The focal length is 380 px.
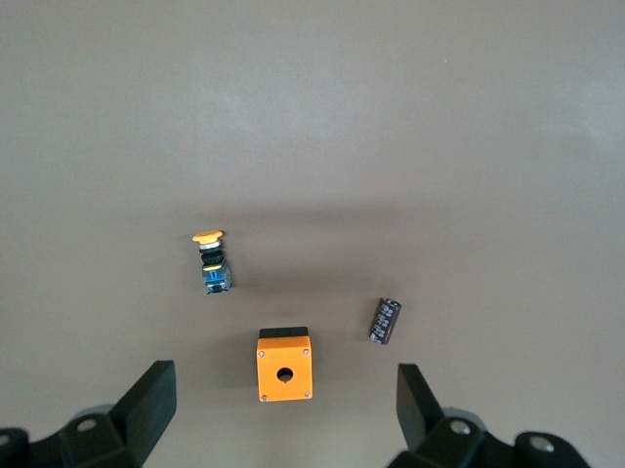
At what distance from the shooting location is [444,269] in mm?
557

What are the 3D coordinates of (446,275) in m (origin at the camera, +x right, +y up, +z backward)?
(0.195, -0.059, -0.559)

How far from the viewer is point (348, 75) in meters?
0.491

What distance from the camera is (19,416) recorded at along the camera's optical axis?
551 millimetres

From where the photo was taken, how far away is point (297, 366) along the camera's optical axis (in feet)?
1.652

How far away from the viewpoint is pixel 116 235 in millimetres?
509

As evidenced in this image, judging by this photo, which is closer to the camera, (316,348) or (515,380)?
(316,348)

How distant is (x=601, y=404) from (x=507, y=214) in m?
0.382

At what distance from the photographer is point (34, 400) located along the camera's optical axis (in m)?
0.547

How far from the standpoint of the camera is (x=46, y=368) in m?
0.539

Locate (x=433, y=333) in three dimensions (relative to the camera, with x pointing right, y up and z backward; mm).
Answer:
(181, -151, -577)

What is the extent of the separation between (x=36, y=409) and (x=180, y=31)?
1.869 ft

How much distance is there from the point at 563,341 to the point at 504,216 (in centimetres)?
23.8

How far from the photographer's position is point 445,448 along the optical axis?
0.096 metres

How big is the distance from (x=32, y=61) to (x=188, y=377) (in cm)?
46.5

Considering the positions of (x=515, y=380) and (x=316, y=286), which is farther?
(x=515, y=380)

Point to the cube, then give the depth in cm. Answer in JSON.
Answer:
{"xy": [284, 366], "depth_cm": 50.2}

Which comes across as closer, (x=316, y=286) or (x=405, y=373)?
(x=405, y=373)
